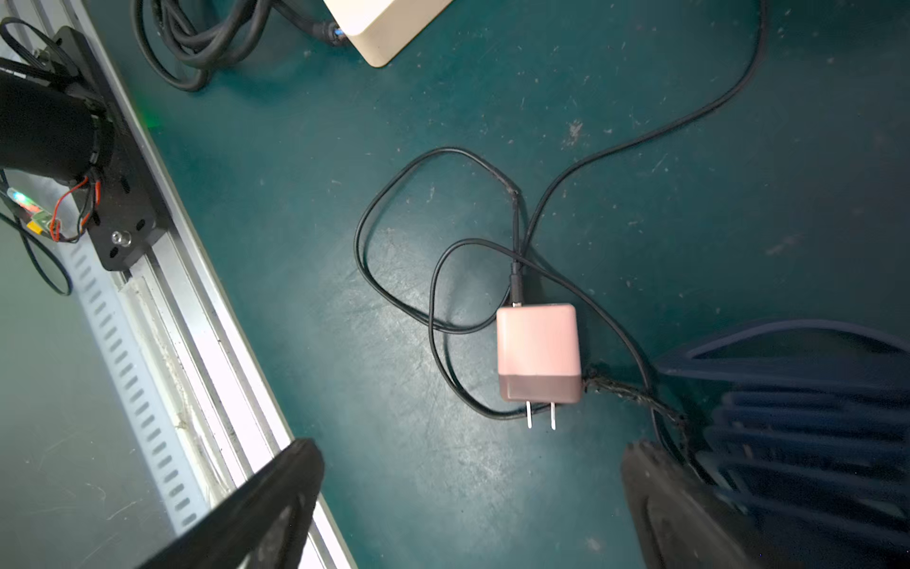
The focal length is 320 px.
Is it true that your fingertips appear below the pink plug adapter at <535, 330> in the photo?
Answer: Yes
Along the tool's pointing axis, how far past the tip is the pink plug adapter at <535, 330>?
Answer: About 7.3 cm
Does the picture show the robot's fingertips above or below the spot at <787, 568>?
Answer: Above
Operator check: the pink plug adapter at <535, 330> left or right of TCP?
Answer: Right
